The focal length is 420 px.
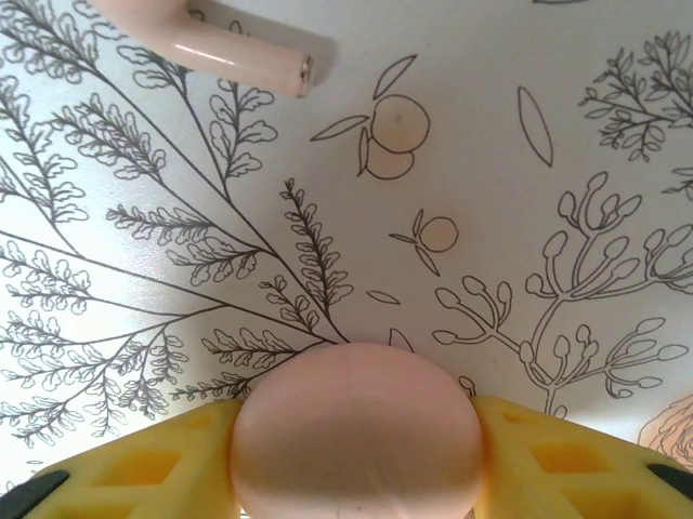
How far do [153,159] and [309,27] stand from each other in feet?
0.106

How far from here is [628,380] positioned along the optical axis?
9.0 cm

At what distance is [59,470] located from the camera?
0.064 meters

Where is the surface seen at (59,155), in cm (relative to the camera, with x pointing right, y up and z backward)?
(-4.7, 1.7, -6.8)

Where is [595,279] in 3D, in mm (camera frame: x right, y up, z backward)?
(46, -4, -79)

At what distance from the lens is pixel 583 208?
7.3cm

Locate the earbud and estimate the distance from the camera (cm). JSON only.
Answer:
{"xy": [233, 49], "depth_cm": 5.8}

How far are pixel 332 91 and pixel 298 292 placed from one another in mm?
36

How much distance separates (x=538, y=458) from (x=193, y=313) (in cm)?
6.7

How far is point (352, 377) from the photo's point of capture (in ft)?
0.246

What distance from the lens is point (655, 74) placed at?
6.4cm

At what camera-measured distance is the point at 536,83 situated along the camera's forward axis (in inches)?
2.52

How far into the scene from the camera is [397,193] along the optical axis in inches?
2.81

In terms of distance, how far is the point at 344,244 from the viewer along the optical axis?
75 mm
